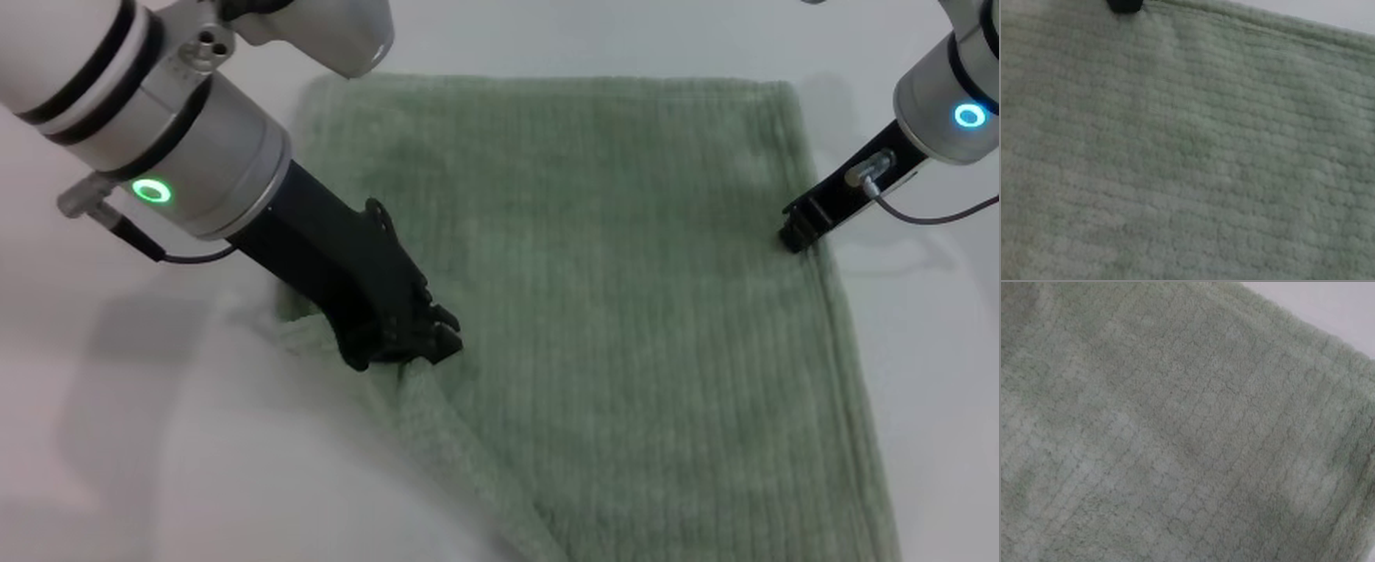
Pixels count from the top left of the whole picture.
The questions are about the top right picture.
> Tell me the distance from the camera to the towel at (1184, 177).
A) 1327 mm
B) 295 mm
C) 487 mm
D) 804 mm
B
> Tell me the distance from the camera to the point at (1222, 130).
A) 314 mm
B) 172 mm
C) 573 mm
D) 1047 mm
A
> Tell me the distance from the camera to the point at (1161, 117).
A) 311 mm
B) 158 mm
A
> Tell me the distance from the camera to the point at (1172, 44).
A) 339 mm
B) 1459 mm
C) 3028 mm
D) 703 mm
A
